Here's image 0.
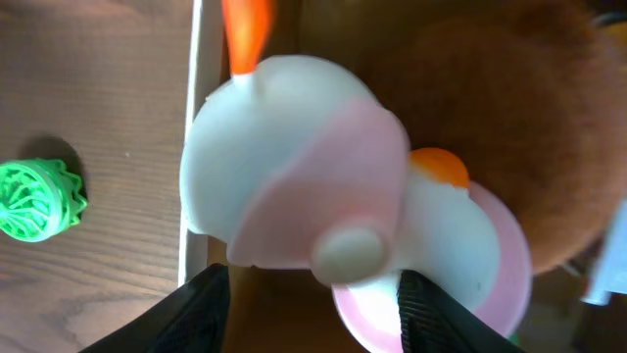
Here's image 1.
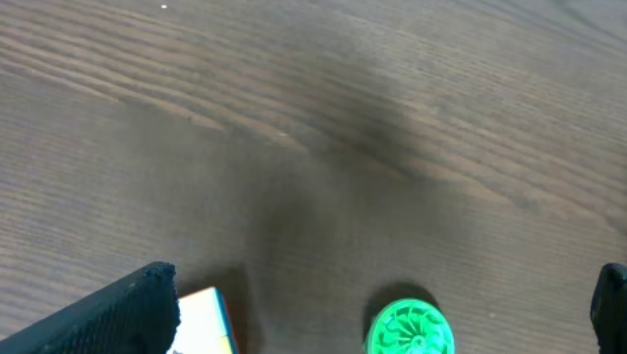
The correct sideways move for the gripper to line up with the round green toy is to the right.
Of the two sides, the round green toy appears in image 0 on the left.
